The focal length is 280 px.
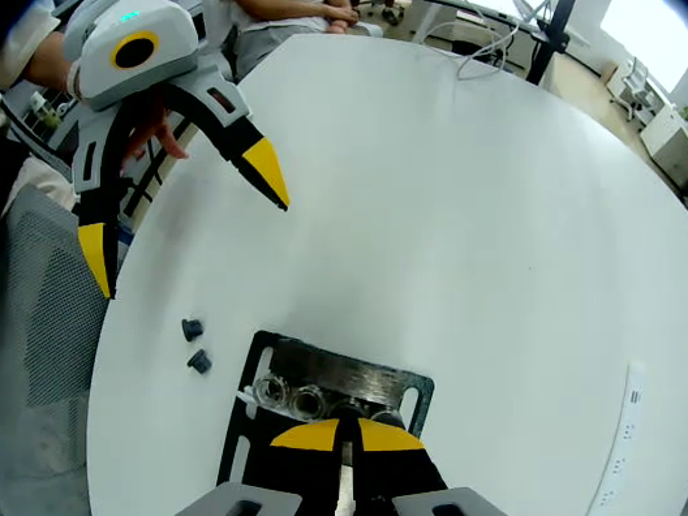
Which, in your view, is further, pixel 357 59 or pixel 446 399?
pixel 357 59

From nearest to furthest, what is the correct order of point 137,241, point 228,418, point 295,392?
point 295,392 < point 228,418 < point 137,241

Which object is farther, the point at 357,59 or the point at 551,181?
the point at 357,59

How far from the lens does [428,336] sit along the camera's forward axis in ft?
0.629

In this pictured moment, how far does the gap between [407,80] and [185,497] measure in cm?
53.3

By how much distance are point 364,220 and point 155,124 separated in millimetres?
189

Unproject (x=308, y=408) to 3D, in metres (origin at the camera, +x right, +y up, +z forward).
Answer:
(-0.020, -0.082, 0.134)

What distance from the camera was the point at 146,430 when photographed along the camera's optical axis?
0.536 feet

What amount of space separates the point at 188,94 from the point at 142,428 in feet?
0.895

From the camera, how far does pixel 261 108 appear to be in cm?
30.0

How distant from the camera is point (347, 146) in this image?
10.42 inches

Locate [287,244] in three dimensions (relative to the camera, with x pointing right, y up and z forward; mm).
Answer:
(-46, 12, 224)

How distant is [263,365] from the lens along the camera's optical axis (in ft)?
0.608

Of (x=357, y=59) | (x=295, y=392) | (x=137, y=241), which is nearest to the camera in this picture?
(x=295, y=392)

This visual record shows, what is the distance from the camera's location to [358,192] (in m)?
0.242

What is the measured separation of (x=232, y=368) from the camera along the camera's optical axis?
0.187 meters

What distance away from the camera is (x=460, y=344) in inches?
7.41

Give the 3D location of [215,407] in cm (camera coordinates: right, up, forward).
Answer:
(-10.0, -11.3, 17.5)

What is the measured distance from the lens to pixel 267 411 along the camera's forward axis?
0.168m

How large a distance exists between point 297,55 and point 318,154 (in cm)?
25.6

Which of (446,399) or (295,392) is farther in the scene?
(446,399)

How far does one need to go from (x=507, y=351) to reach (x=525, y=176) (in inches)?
7.61

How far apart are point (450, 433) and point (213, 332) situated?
20.0cm
